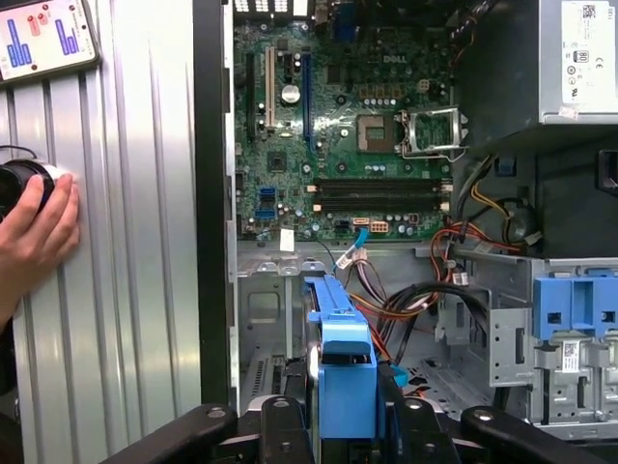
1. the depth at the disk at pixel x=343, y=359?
That's 5.5 in.
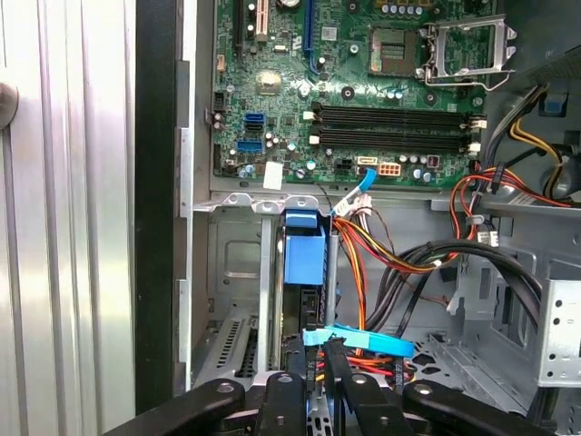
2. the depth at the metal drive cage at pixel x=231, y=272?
That's 14.3 in.
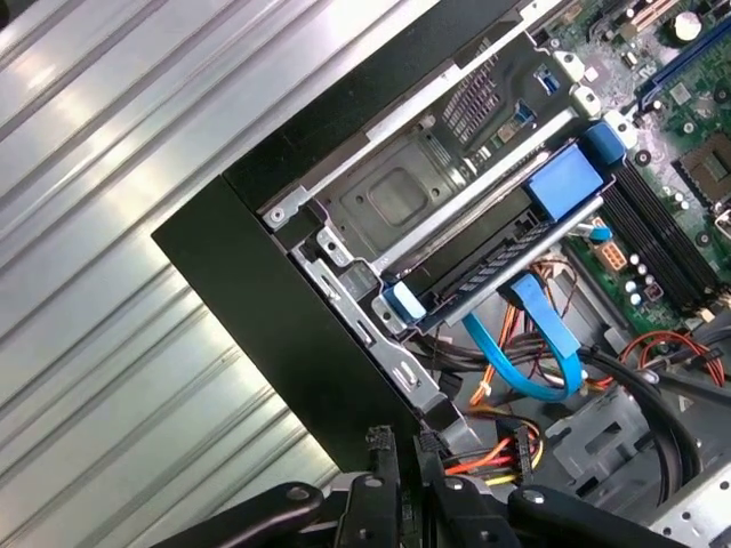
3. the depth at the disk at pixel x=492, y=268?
That's 7.8 in.
